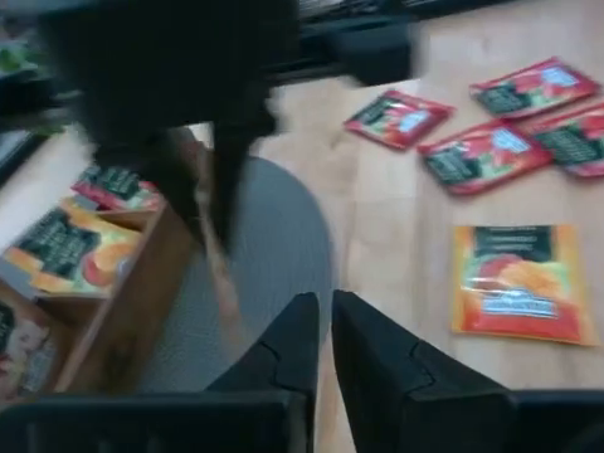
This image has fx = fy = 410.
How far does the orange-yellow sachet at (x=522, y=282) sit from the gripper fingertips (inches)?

Looks like 6.4 in.

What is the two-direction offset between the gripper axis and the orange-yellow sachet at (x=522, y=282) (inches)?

It's 4.7 in to the right and 1.8 in down in the gripper's frame.

